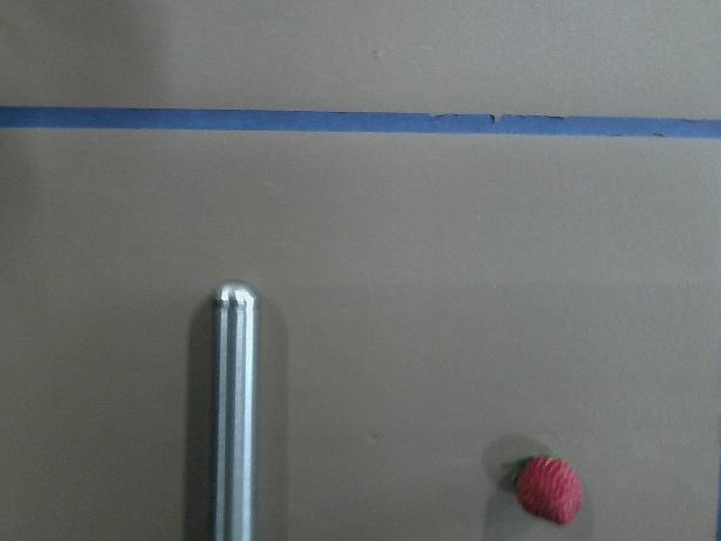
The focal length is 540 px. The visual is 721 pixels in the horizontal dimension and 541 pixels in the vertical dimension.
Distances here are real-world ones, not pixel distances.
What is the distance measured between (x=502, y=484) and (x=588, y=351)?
0.271 ft

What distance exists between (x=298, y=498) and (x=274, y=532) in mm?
21

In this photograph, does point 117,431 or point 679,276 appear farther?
point 679,276

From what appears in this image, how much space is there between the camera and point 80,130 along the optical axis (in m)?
0.255

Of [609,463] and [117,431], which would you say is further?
[609,463]

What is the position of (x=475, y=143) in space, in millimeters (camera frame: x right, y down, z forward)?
(58, -64, 273)

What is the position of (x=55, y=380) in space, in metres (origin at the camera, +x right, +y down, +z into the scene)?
(-0.147, 0.053, 0.259)

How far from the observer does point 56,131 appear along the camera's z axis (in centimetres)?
25.4

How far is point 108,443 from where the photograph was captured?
26.2cm

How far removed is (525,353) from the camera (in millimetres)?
280

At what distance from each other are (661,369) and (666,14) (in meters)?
0.184

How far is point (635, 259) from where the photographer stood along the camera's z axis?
0.284 meters

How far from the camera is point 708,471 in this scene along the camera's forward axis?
293 millimetres

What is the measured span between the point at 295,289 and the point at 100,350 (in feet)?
0.320

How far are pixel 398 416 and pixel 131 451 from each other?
13.3 cm

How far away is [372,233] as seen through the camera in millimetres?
270

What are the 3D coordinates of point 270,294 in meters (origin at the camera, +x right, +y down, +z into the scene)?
(-0.044, 0.012, 0.266)

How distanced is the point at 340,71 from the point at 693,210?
197 mm

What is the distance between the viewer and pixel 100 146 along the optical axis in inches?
10.08

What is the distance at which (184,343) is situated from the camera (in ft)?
0.864

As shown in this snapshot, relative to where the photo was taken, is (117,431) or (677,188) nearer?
(117,431)
